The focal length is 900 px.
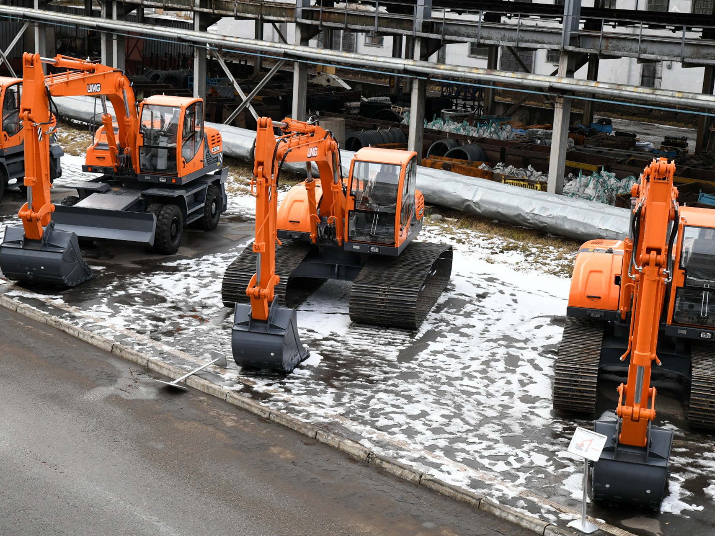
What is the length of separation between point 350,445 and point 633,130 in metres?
28.2

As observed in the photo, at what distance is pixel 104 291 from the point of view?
1455 centimetres

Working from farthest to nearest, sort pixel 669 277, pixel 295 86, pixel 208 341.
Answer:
pixel 295 86 > pixel 208 341 > pixel 669 277

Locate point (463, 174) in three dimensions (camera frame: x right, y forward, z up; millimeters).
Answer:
(2558, 21660, 2251)

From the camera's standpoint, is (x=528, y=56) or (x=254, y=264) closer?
(x=254, y=264)

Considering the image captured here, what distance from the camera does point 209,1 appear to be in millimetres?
25275

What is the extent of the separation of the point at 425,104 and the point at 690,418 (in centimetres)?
2302

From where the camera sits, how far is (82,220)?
16289 mm

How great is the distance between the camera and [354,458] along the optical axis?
9.73 meters

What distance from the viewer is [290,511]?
8.60 m

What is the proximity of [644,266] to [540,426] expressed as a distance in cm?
279

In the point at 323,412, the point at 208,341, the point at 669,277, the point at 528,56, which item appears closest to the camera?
the point at 669,277

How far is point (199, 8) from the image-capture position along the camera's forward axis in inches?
1000

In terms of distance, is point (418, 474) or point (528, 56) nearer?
point (418, 474)

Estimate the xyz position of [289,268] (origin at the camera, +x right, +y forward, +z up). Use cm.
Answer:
(-107, 1415, -1)

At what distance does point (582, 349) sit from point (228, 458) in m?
4.72

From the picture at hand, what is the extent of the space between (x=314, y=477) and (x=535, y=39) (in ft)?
44.5

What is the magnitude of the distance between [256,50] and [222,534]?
17980 millimetres

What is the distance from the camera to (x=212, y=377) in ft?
37.6

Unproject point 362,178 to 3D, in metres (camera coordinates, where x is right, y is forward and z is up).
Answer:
(0.09, 14.23, 1.41)

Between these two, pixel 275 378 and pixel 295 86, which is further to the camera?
pixel 295 86

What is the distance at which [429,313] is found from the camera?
14.3 meters

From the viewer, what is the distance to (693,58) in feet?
58.2
